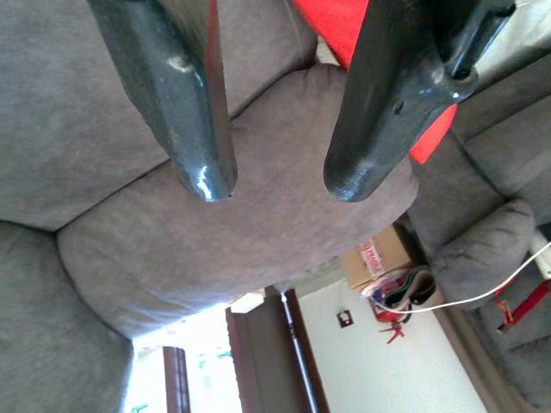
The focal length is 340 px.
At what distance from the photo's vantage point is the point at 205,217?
1.492 feet

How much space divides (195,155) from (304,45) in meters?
0.40

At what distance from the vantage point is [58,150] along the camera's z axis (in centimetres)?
39.9

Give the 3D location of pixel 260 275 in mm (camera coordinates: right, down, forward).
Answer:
(-27, 108, 530)

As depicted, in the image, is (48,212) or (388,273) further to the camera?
(388,273)

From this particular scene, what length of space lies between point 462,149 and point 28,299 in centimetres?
107.0

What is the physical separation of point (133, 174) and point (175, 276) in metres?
0.17

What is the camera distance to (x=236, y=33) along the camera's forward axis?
357 mm

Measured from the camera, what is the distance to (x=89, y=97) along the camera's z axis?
0.35 m

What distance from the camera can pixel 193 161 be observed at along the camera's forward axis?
0.237ft

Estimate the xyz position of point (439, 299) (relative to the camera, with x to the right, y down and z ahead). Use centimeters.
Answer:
(52.5, 30.5, 110.3)

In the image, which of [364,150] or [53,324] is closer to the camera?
[364,150]

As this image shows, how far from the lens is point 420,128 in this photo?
65 millimetres

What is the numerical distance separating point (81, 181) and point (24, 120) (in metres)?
0.12

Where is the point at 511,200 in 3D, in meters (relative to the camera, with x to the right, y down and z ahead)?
(0.610, -0.014, 0.881)

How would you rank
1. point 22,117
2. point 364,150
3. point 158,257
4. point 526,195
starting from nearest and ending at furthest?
point 364,150 → point 22,117 → point 158,257 → point 526,195

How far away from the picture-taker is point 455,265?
87.9 centimetres

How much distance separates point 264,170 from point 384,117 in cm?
35.3

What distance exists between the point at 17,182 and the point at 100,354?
31.2 cm

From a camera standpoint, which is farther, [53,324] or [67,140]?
[53,324]

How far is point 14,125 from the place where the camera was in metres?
0.36

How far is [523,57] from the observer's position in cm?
106.8

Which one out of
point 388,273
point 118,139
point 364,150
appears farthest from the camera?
point 388,273
